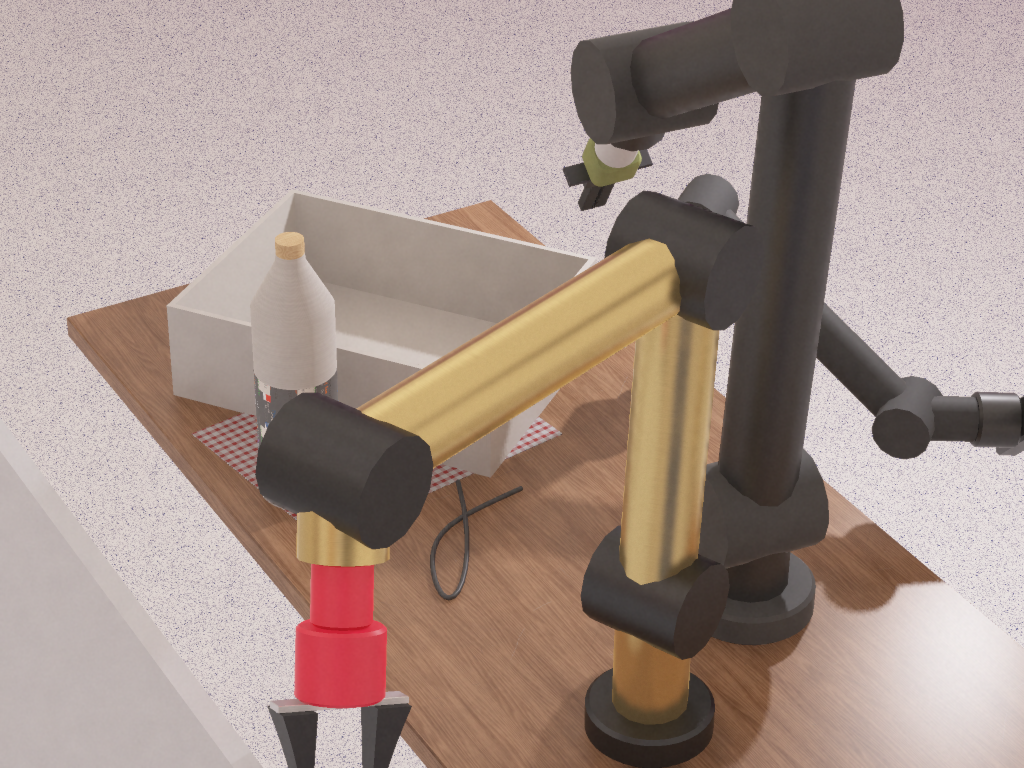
What's the camera depth reading for the spot at column 293, row 267?
Approx. 2.62 m.

Distance of the spot at column 752, row 575 from camera < 3.8 m?
Yep.

Which has more distance from the camera: the spot at column 515, row 247 or the spot at column 349, row 76?
The spot at column 349, row 76.

Estimate the camera's range to the spot at column 515, row 315.
Approx. 2.10 m.

What is the depth value of the spot at column 81, row 360?
Approx. 4.24 m.

Give the depth of the spot at column 208, row 155 relative to the camera.
Approx. 4.85 m.

Distance of the spot at column 752, row 575 relative to the spot at column 293, row 267?
Approx. 0.56 m.

